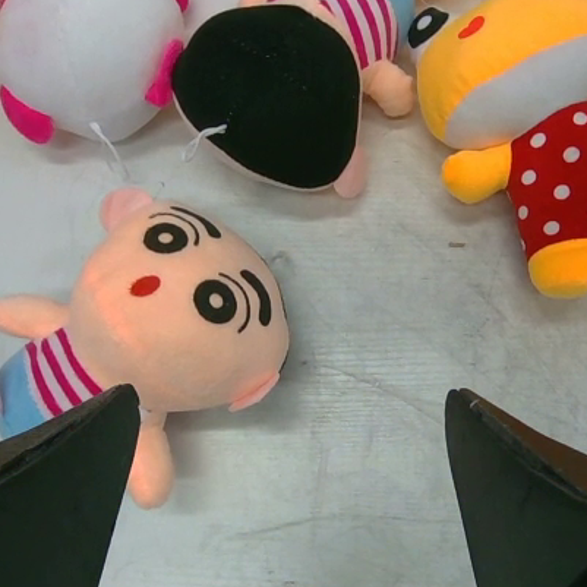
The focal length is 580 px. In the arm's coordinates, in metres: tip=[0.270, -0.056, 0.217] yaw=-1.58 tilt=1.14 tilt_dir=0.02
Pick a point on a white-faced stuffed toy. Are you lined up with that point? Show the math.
White-faced stuffed toy: pixel (87, 47)
Spot straight below the gripper: (330, 447)
Gap right in the picture ≈ -0.137 m
Gap up in the picture ≈ 0.220 m
Picture right, in the arm's axes = (cos(yaw), sin(yaw)) = (cos(-1.58), sin(-1.58)) = (-0.009, -1.000)
Picture up, in the arm's axes = (-sin(yaw), cos(yaw)) = (1.000, -0.009)
Move = gap right * picture right + gap up * picture up = -0.137 * (-0.009, -1.000) + 0.220 * (1.000, -0.009) = (0.221, 0.135) m
New position = tip + move = (0.270, -0.056) + (0.221, 0.135) = (0.491, 0.079) m
Length of the move = sqrt(0.221^2 + 0.135^2) = 0.259 m
Lined up (within 0.02 m)? 0.259 >= 0.02, so no
